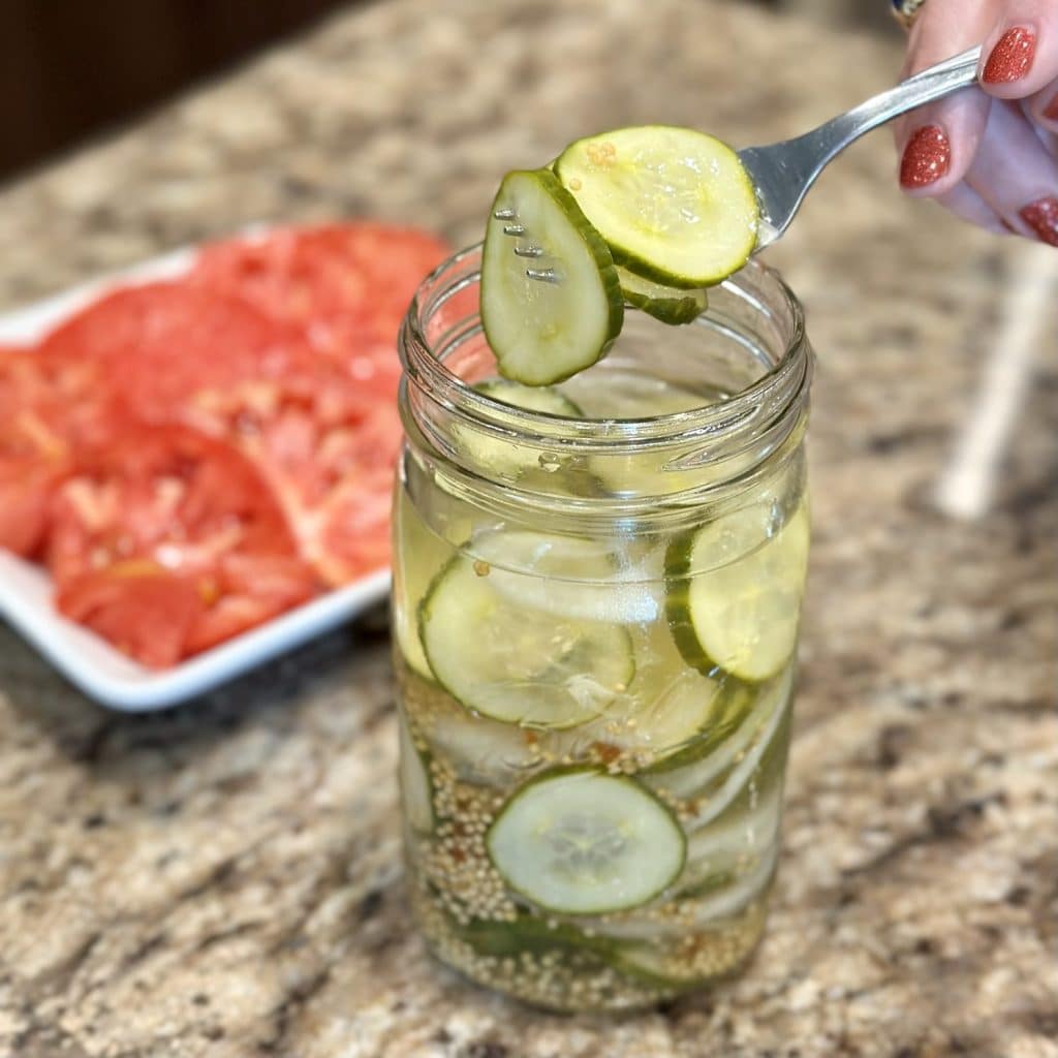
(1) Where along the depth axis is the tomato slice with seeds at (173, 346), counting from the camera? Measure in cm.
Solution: 75.7 cm
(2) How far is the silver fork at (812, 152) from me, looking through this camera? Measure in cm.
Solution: 50.2 cm
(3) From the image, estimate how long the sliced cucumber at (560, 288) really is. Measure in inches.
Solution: 1.7 in
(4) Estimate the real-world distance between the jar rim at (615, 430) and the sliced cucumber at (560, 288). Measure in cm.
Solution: 3.1 cm
